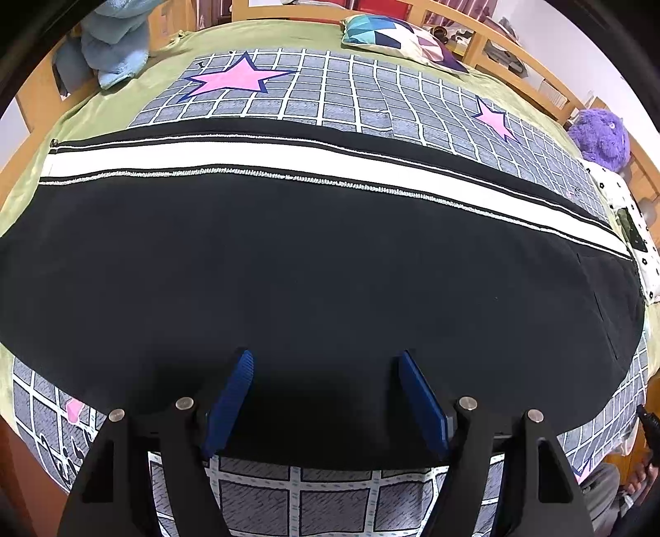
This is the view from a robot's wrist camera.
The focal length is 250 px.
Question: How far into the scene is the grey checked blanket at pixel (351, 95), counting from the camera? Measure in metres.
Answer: 0.268 metres

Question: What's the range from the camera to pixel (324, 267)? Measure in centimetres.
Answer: 14.7 centimetres

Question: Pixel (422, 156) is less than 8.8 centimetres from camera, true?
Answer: no

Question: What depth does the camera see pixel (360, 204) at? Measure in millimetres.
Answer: 171 millimetres

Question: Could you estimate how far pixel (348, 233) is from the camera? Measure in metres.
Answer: 0.159 metres

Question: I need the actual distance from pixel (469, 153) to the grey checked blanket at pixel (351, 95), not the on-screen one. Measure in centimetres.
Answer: 17.3 centimetres

